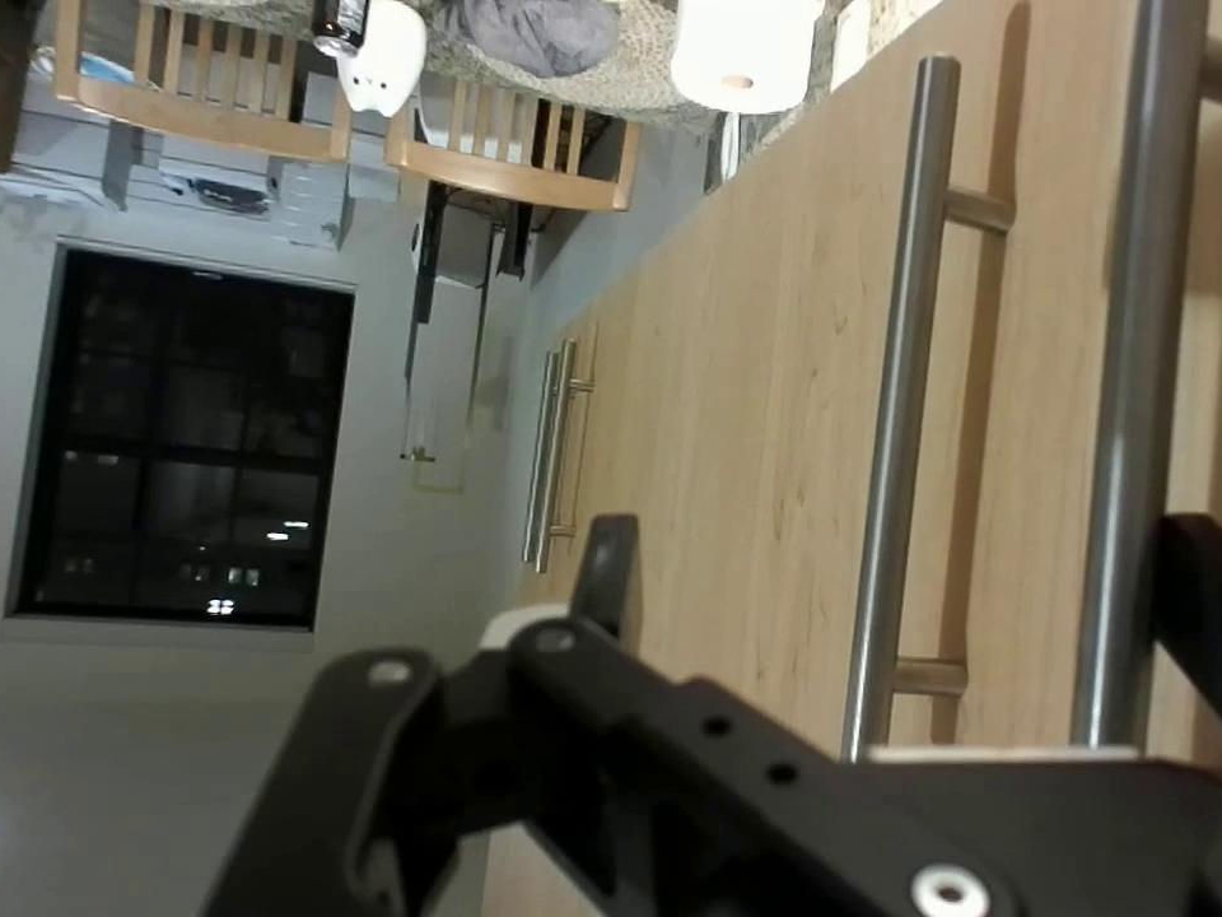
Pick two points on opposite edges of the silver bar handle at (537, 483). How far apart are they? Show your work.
True size ~ 21.7 cm
Opposite edges: (528, 563), (554, 352)
Apparent size = sqrt((554 - 528)**2 + (563 - 352)**2) = 213 px
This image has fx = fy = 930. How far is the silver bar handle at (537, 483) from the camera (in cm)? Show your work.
Distance = focal length * true size / apparent size = 930 * 21.7 / 213 = 94.7 cm
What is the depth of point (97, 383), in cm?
433.8
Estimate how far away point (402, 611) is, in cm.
451.5
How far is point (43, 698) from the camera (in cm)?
417.8
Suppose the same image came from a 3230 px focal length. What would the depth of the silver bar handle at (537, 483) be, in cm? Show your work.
Distance = focal length * true size / apparent size = 3230 * 21.7 / 213 = 329.1 cm
